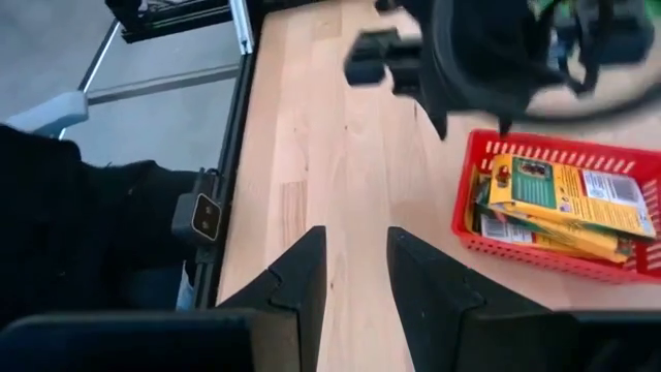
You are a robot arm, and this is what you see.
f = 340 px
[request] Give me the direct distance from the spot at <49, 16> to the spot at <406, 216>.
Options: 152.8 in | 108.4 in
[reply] 152.8 in
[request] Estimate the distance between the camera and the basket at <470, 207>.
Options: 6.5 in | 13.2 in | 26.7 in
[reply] 13.2 in
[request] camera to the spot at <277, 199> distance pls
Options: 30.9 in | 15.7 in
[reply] 15.7 in
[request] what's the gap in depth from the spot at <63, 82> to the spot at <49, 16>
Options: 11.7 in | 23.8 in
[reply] 23.8 in
